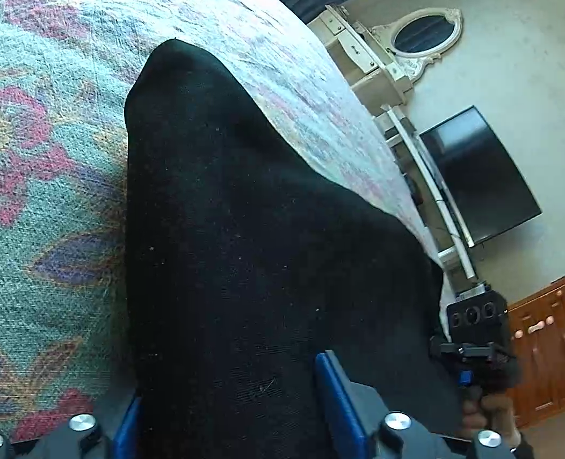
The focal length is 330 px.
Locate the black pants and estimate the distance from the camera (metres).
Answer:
(239, 249), 0.124 metres

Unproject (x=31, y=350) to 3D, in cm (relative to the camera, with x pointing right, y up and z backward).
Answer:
(-7.6, -3.5, -7.5)

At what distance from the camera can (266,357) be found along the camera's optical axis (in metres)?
0.110

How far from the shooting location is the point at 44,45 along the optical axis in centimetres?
13.5

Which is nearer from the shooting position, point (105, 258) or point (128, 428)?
point (128, 428)

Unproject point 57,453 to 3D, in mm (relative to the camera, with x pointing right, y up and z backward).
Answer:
(-49, -49, -48)

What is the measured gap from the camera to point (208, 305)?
0.102 m

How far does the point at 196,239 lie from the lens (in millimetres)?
108

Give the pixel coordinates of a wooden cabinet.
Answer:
(556,345)

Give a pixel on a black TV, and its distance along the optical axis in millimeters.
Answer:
[480,173], 1762 millimeters

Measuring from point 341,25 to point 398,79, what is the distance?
2.310 feet

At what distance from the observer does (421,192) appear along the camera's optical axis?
6.612ft

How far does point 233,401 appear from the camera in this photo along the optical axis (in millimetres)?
92

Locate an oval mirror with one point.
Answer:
(425,31)

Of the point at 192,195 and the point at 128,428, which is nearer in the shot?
the point at 128,428

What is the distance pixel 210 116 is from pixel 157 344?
101 mm

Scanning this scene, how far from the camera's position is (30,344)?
0.075 meters

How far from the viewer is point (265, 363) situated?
108 millimetres

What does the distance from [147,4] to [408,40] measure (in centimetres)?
301.0

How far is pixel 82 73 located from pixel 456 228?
6.276ft

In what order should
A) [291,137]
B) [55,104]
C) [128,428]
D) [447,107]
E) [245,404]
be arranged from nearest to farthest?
[128,428] → [245,404] → [55,104] → [291,137] → [447,107]
